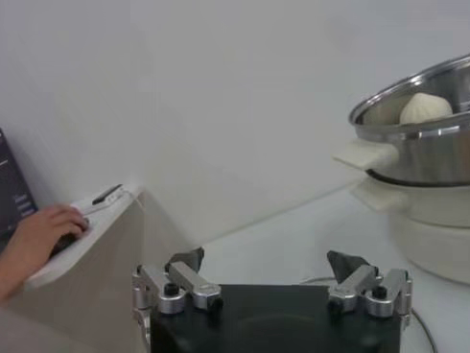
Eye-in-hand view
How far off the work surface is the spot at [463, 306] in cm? about 0.0 cm
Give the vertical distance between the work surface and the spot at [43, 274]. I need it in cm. about 20.7 cm
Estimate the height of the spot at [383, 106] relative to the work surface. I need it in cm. about 19.7 cm
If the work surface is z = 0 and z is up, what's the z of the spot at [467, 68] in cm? about 20.1 cm
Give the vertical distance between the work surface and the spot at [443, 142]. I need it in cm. about 19.8 cm
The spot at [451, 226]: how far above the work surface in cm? about 9.1 cm
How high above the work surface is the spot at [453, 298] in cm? about 0.0 cm
